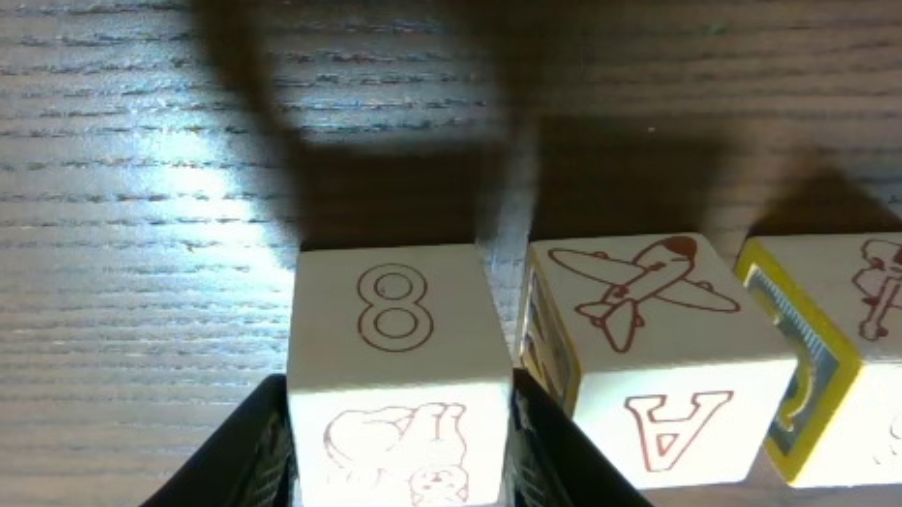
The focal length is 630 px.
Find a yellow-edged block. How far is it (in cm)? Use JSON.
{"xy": [885, 362], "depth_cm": 8.5}
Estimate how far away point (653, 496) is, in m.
0.15
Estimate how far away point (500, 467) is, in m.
0.09
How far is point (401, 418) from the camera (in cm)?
8.3
